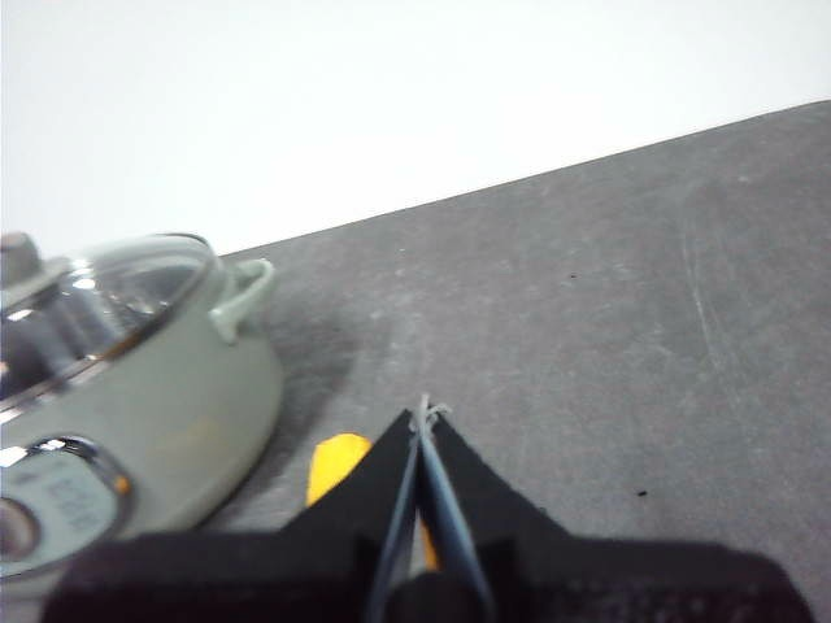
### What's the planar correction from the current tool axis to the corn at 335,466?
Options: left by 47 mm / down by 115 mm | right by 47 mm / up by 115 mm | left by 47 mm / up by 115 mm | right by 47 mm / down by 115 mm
left by 47 mm / down by 115 mm

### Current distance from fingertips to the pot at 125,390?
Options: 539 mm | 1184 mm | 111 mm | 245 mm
245 mm

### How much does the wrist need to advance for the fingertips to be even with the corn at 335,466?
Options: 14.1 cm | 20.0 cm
14.1 cm

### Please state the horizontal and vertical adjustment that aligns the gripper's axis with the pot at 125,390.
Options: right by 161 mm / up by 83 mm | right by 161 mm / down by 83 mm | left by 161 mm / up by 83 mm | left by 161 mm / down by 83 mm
left by 161 mm / down by 83 mm

